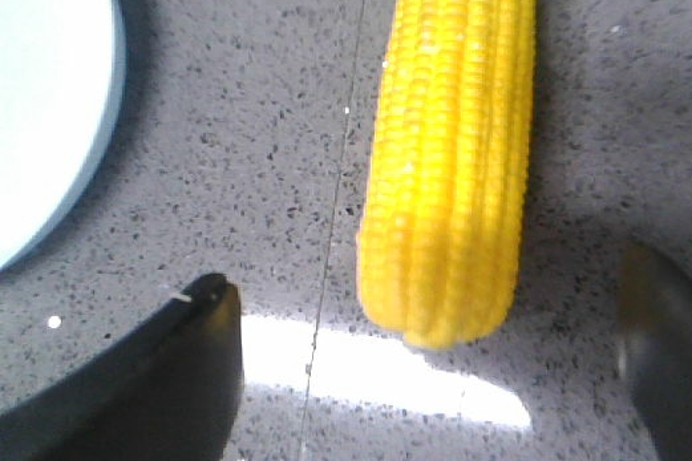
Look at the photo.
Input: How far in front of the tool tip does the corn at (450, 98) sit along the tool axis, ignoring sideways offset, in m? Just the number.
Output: 0.09
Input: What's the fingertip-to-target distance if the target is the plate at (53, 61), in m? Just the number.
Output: 0.23
